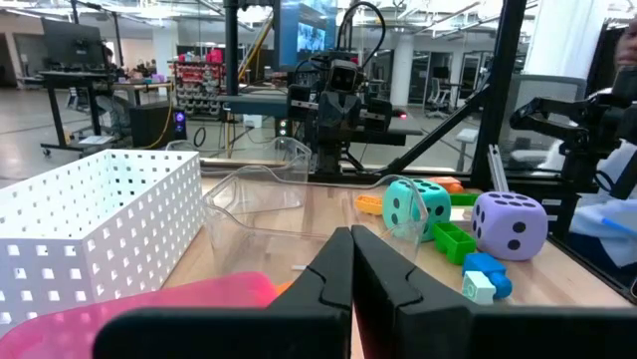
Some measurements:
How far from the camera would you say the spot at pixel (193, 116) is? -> It's roughly 4569 mm from the lens.
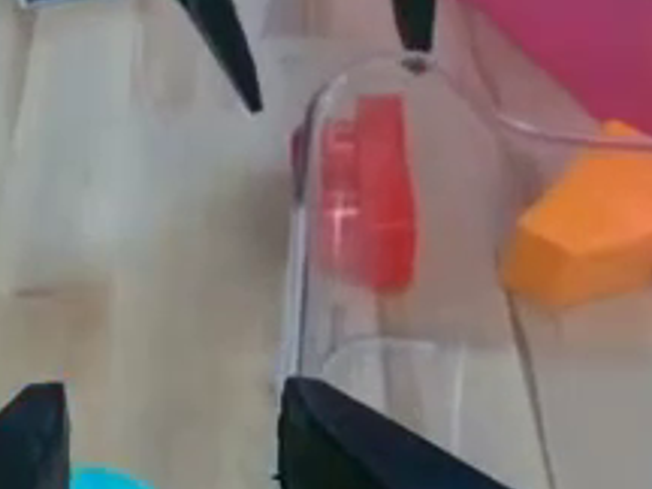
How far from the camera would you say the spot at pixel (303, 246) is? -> It's roughly 350 mm from the lens.
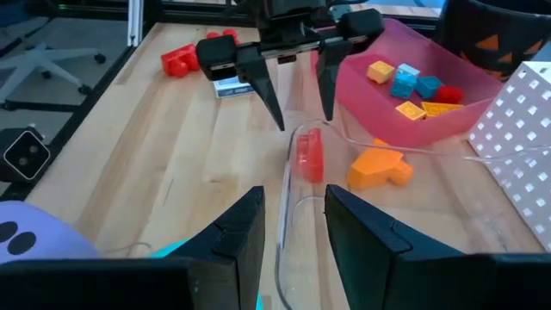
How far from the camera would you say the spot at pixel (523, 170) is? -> It's roughly 313 mm from the lens.
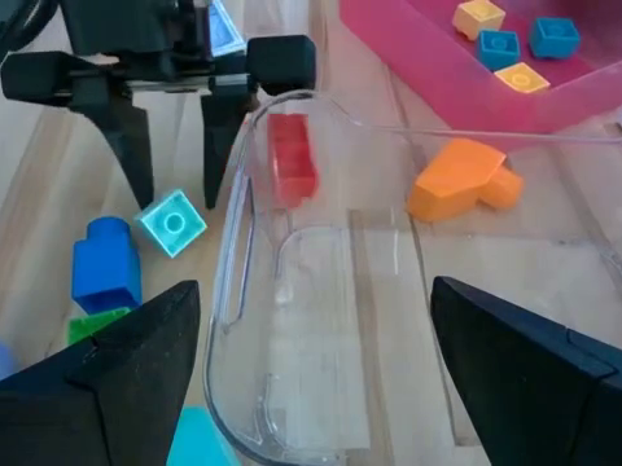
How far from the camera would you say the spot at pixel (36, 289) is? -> It's roughly 260 mm from the lens.
